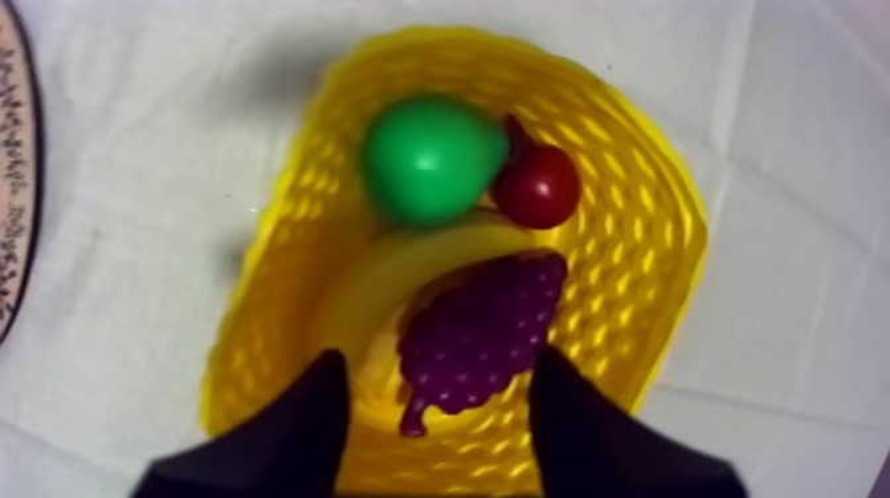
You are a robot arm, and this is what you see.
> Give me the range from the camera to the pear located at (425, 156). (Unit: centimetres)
About 22.2 centimetres from the camera.
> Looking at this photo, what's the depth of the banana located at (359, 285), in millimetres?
About 255 millimetres from the camera.
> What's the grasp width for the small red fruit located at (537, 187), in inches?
It's about 1.7 inches across.
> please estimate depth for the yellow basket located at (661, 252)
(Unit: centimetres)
That's 23.6 centimetres.
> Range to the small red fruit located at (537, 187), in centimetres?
Looks like 25.4 centimetres.
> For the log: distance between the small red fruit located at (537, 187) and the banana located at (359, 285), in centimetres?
Around 10.1 centimetres, point to point.
